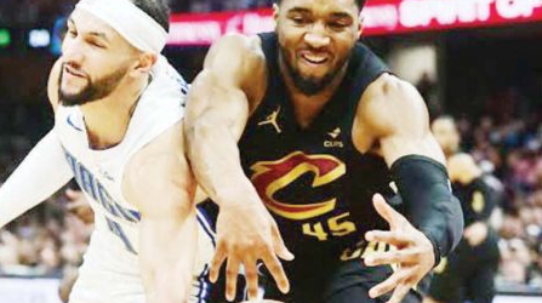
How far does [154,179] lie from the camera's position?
12.5 ft

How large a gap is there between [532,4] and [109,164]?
41.9ft

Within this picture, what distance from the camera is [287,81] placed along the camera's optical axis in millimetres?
4087

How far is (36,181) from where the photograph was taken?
4623mm

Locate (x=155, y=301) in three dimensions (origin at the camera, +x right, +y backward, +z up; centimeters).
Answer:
(-30, -352, -39)

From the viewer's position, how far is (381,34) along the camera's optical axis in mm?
17852

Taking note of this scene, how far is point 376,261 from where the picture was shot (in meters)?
3.38

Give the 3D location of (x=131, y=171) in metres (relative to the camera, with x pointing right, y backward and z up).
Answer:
(-0.40, -3.90, -0.06)

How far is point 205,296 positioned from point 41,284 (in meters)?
8.57

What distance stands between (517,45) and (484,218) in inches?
485

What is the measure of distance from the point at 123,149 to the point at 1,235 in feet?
36.1

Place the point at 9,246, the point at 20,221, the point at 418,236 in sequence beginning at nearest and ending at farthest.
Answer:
the point at 418,236
the point at 9,246
the point at 20,221

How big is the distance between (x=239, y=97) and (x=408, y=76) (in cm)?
1558

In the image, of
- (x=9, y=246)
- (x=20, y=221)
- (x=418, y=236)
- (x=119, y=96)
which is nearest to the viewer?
(x=418, y=236)

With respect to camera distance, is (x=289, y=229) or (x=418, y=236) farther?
(x=289, y=229)

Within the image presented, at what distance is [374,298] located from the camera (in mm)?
4038

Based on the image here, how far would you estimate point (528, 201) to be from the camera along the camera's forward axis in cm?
1399

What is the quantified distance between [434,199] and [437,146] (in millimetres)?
292

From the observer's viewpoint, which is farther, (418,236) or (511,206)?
(511,206)

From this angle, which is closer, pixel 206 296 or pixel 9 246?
pixel 206 296

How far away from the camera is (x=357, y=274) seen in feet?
13.5

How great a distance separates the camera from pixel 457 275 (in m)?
8.86

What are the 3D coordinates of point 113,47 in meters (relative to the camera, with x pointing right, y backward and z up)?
(-0.46, -3.93, 0.30)
